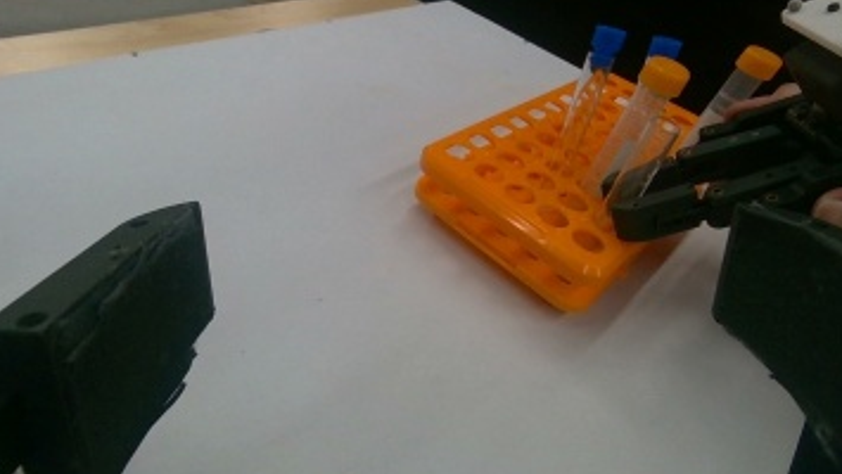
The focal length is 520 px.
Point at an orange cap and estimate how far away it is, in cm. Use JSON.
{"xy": [665, 74], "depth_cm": 24.4}
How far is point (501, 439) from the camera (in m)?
0.228
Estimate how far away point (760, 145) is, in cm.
26.4
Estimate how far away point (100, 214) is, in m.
0.280
